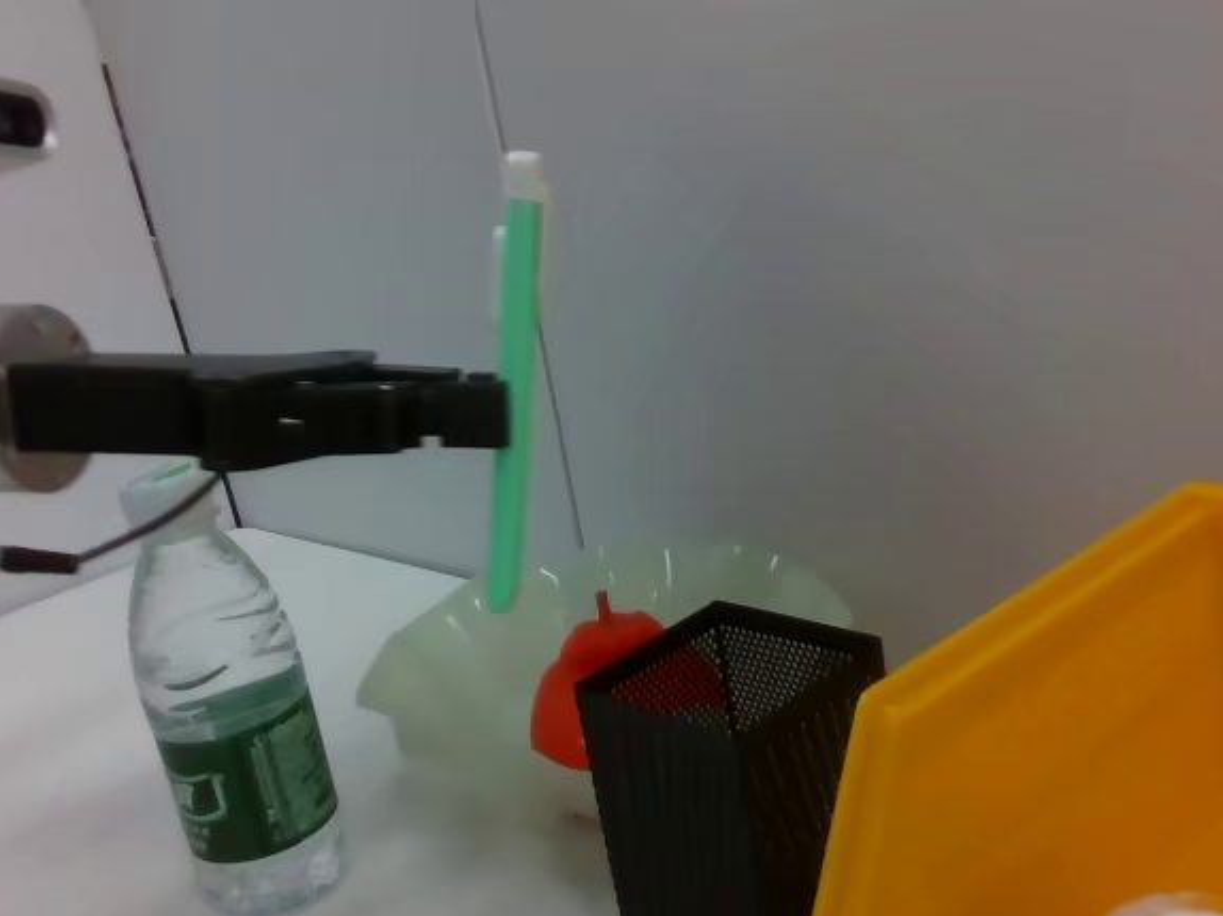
Please compare the fruit plate seen at (452, 676) and the bottle seen at (212, 638) and say which is nearer to the camera.
The bottle is the nearer one.
Give me the longest visible dimension of the bottle seen at (212, 638). Report lengths in centimeters.
around 16.1 cm
